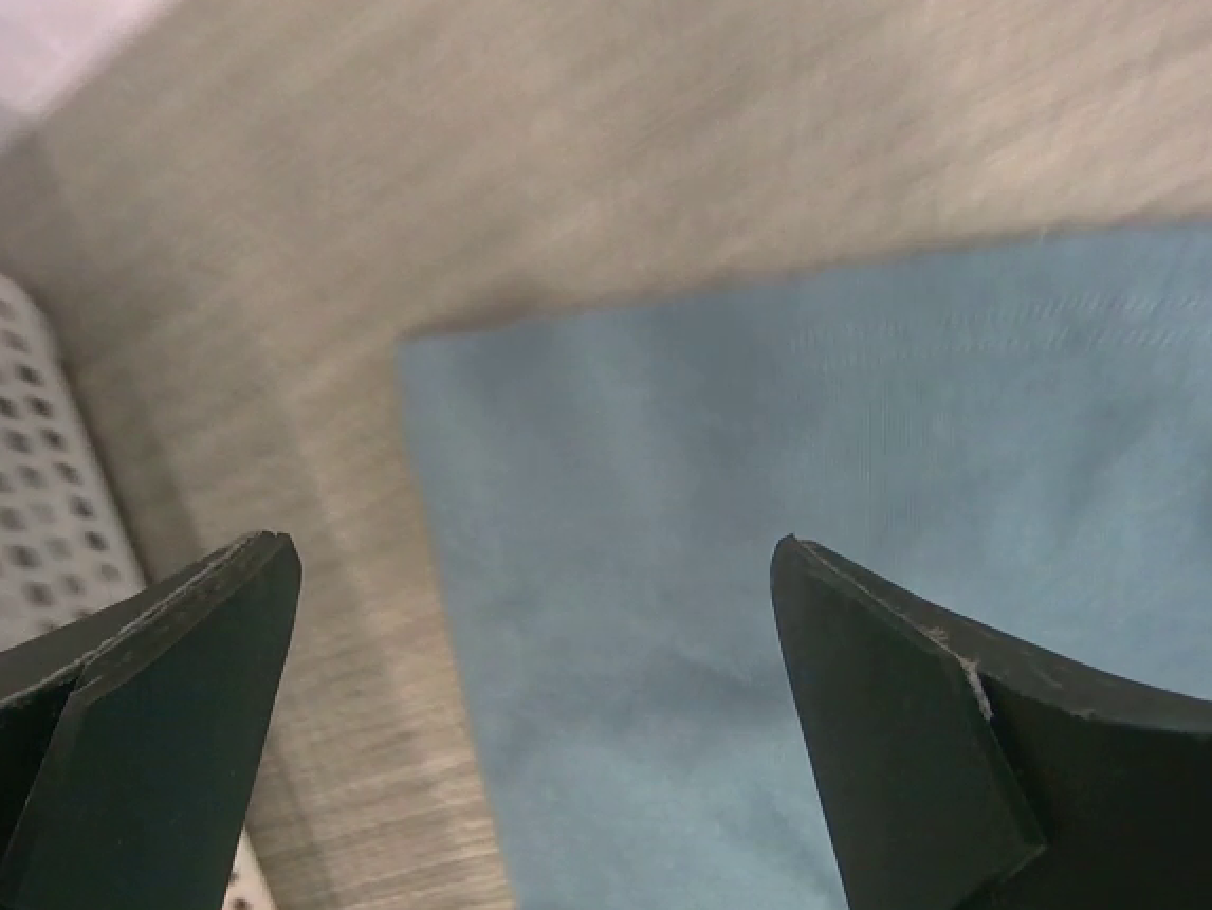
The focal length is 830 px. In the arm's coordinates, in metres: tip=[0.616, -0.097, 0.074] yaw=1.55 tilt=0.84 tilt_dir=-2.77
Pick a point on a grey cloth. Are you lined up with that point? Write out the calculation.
Grey cloth: pixel (995, 424)
Where the gripper would land if lowered straight down: (625, 501)
Offset right in the image ≈ 0.079 m
Offset up in the image ≈ 0.022 m
Image right, in the arm's axes = (cos(yaw), sin(yaw)) = (cos(1.55), sin(1.55)) = (0.021, 1.000)
Image up, in the arm's axes = (-sin(yaw), cos(yaw)) = (-1.000, 0.021)
Move = offset right × image right + offset up × image up = 0.079 × (0.021, 1.000) + 0.022 × (-1.000, 0.021) = (-0.020, 0.079) m
Target = tip + move = (0.616, -0.097) + (-0.020, 0.079) = (0.596, -0.018) m
Length of the move = √((-0.020)² + 0.079²) = 0.081 m
Lined up (within 0.02 m)? 0.081 ≥ 0.02, so no
